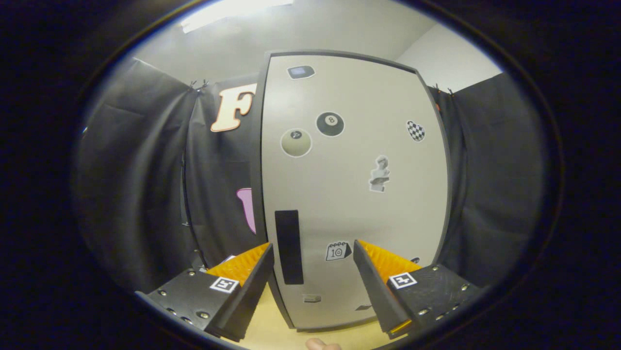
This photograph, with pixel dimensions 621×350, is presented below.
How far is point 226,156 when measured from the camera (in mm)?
673

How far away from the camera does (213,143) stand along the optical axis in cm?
66.7

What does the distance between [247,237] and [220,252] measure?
8.08 inches

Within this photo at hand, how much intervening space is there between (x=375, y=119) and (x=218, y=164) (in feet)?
2.33

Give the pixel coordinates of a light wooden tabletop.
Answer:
[271,330]

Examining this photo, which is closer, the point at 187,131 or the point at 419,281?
the point at 419,281

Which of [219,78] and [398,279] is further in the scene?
[219,78]

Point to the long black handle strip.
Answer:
(289,247)

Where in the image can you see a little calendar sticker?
(338, 251)

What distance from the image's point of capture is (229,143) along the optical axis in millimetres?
675

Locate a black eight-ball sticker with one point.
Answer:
(330,124)

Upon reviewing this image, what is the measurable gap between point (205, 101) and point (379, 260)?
1.10 m

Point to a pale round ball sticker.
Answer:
[296,143]

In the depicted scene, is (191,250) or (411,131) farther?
(191,250)

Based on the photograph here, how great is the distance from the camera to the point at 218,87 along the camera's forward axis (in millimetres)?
675

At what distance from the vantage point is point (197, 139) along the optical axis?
0.66 metres

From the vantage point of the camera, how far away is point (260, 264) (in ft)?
0.34

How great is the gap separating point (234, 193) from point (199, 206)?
0.22 metres

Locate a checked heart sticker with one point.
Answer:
(416, 131)

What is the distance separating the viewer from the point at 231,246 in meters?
0.65

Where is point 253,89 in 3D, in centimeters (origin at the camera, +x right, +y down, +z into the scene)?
(-32.7, -56.4, 67.4)

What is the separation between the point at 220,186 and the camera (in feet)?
2.19

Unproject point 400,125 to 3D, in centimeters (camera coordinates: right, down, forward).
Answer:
(16.0, -11.8, 24.6)
